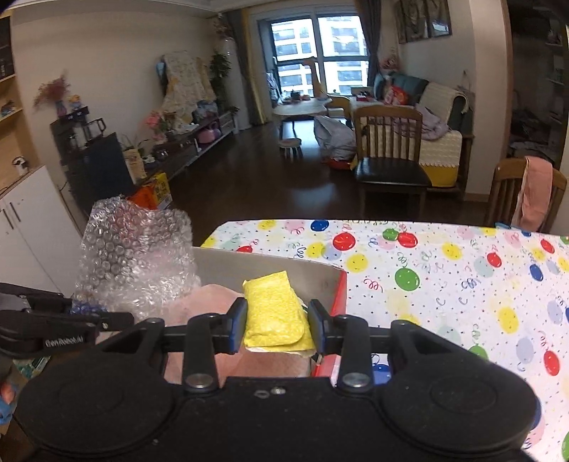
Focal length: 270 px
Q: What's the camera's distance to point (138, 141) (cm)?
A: Somewhere near 246.0 centimeters.
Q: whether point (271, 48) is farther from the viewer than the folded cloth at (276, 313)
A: Yep.
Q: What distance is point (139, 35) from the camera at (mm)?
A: Its depth is about 2073 millimeters.
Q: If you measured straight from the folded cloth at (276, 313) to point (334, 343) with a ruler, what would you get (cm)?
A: roughly 4.2 centimeters
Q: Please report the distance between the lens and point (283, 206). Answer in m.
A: Roughly 2.071 meters from the viewpoint.
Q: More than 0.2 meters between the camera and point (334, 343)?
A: Nope.
